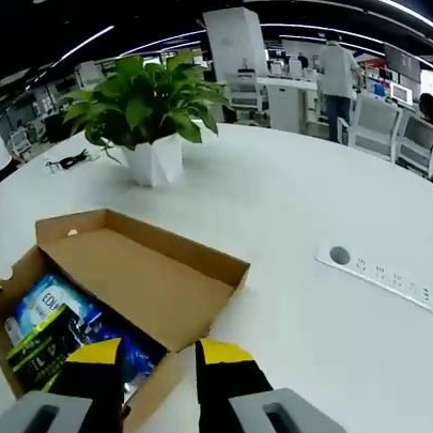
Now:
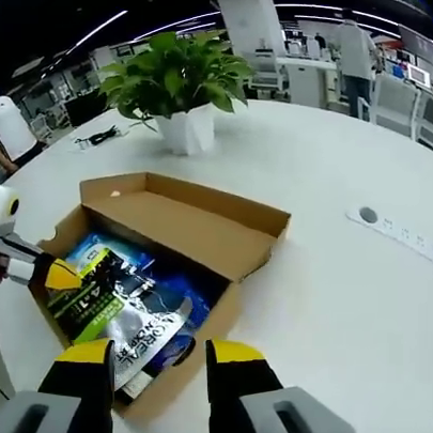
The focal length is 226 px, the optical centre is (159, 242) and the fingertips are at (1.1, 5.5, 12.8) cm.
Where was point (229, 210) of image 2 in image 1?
[186, 256]
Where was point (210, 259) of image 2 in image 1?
[155, 320]
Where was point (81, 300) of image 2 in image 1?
[38, 357]
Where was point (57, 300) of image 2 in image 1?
[15, 353]
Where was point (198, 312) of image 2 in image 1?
[140, 373]
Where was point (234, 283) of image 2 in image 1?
[172, 353]
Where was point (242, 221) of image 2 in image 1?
[199, 269]
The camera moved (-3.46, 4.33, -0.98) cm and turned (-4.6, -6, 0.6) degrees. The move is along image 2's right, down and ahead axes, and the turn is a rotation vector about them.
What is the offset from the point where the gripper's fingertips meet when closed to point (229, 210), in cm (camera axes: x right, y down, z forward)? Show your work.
In image 1: (186, 256)
Lens distortion: too large to triangulate
Depth by eye ≈ 34.3 cm
Right of the camera ≈ 11.0 cm
Down from the camera ≈ -5.1 cm
From the fingertips = (right, down, depth) − fingertips = (11.0, -5.1, 34.3) − (1.1, 5.5, 12.8) = (9.9, -10.6, 21.5) cm
Between the fingers? no
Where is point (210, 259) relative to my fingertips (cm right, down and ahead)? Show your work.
In image 1: (155, 320)
Lens distortion: too large to triangulate
Depth by eye ≈ 22.9 cm
Right of the camera = (x − centre x) × depth / focal length = (210 − 159) × 22.9 / 226 = 5.2 cm
Down from the camera = (y − centre y) × depth / focal length = (259 − 242) × 22.9 / 226 = 1.7 cm
From the fingertips = (right, down, depth) − fingertips = (5.2, 1.7, 22.9) − (1.1, 5.5, 12.8) = (4.1, -3.8, 10.1) cm
Between the fingers? no
